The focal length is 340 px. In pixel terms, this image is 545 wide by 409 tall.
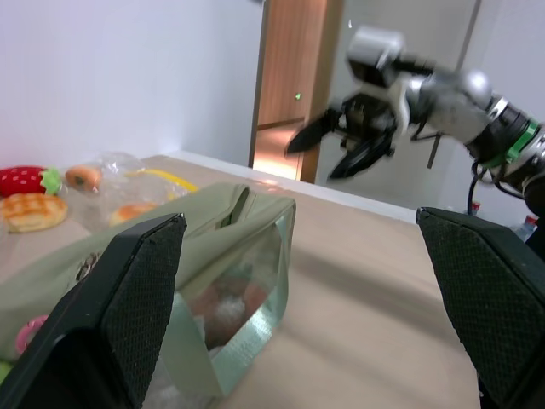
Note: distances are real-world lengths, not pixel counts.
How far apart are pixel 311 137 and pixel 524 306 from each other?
318 millimetres

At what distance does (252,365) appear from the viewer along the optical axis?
0.32 metres

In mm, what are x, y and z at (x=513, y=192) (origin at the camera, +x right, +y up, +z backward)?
(277, 14, -386)

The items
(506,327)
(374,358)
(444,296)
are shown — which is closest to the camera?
(506,327)

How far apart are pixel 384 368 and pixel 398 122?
24.7cm

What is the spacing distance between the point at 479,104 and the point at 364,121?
116mm

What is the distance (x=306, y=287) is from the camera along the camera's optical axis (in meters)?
0.45

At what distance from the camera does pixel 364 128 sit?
342 millimetres

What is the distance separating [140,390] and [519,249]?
0.08 meters

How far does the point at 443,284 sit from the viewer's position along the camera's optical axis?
0.09 m

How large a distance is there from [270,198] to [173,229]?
0.757ft

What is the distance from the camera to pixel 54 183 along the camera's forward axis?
0.60m

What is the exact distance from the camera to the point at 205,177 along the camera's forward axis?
0.83 m

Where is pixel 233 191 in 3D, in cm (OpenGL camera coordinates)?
(-3.8, 1.4, -32.2)

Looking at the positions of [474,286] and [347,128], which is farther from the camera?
[347,128]

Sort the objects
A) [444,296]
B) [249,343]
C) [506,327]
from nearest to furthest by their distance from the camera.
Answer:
[506,327] < [444,296] < [249,343]

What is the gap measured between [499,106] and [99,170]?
2.195ft

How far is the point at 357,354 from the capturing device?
351 millimetres

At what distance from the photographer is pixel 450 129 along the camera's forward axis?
1.170ft

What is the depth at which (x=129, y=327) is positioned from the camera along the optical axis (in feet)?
0.21

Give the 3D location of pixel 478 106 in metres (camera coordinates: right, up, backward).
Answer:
(0.205, 0.100, -0.335)

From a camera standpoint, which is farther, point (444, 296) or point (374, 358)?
point (374, 358)

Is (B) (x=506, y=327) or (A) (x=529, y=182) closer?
(B) (x=506, y=327)
